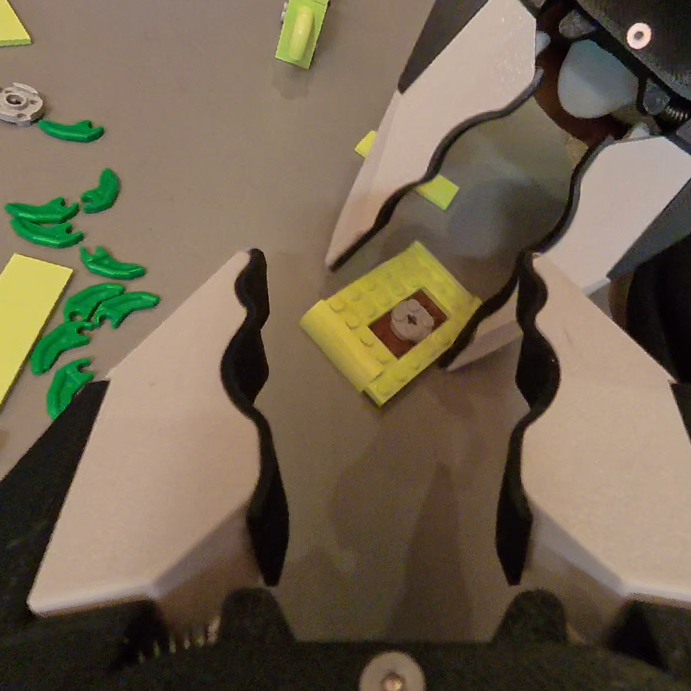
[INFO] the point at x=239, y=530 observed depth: 7.1 cm
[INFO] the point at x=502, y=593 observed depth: 16.9 cm
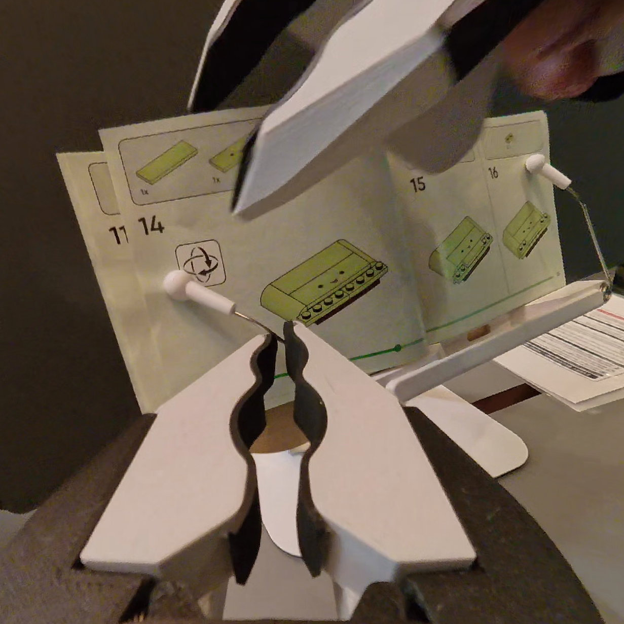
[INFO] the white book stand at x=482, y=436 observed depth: 34.6 cm
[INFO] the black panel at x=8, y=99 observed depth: 12.5 cm
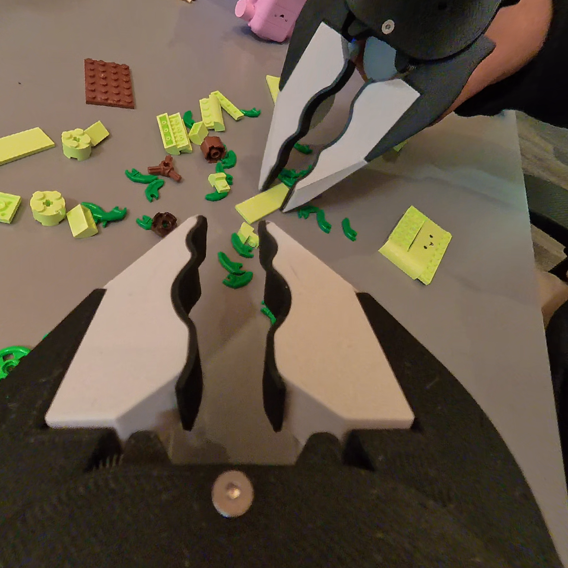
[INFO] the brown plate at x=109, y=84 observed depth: 22.6 cm
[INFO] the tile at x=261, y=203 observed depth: 23.3 cm
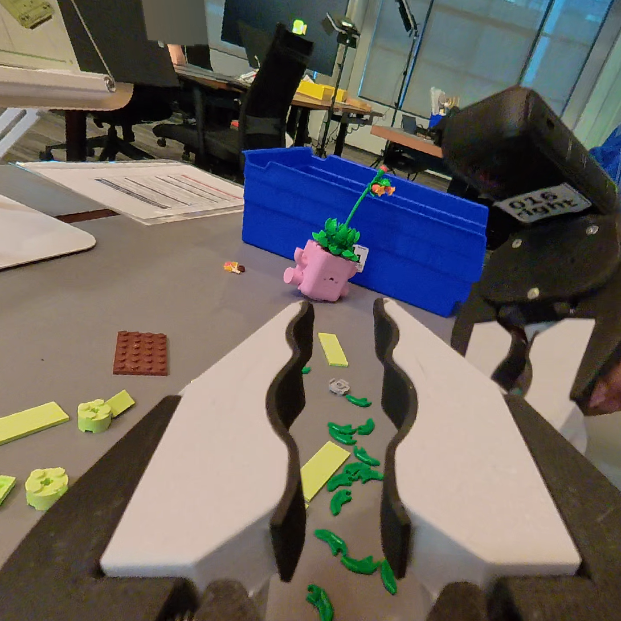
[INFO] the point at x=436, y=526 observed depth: 6.4 cm
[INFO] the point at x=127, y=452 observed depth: 8.3 cm
